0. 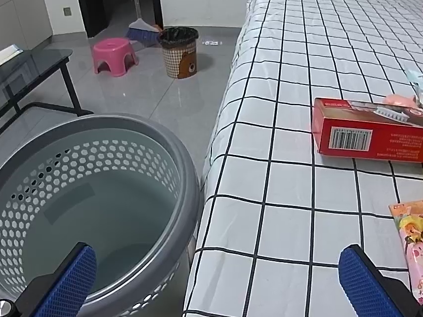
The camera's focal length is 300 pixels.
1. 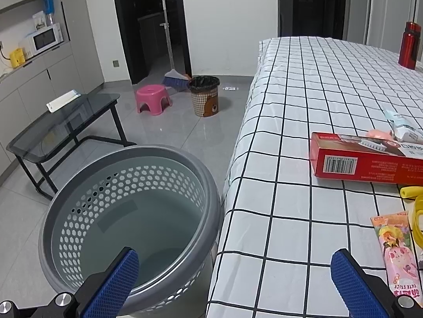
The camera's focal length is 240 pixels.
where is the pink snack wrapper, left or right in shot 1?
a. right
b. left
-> a
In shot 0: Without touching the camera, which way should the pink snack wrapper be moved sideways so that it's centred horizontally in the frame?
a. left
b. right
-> a
